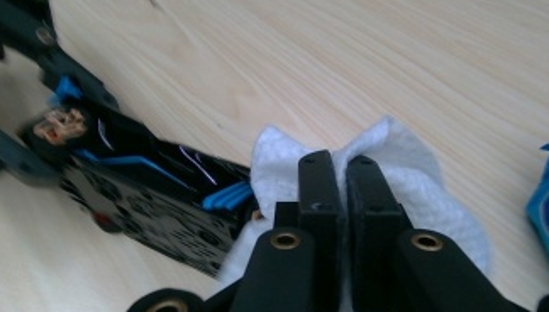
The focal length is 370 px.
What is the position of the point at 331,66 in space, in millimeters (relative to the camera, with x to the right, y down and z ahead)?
(41, -64, 263)

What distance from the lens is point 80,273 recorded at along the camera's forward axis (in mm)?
172

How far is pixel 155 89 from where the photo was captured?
0.820 feet

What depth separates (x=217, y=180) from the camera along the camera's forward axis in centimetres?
13.1

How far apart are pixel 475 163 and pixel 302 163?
157 millimetres

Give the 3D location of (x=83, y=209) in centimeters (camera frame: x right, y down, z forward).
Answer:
(-9.6, 2.7, 19.3)

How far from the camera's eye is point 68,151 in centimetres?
15.0

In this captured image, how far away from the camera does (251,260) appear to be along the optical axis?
0.208ft

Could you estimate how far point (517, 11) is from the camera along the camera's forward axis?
312 mm

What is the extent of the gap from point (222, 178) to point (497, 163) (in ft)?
0.547

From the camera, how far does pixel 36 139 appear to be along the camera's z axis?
151 mm

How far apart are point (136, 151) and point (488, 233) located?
17.1cm

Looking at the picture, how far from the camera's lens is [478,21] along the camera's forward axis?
0.302 m

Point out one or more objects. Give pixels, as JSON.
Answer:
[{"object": "wipe", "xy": [388, 172]}]

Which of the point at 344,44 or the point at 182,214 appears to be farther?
the point at 344,44

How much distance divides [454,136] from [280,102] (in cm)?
11.2

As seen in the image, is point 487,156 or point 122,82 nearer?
point 487,156

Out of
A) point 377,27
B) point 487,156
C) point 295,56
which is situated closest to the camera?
point 487,156
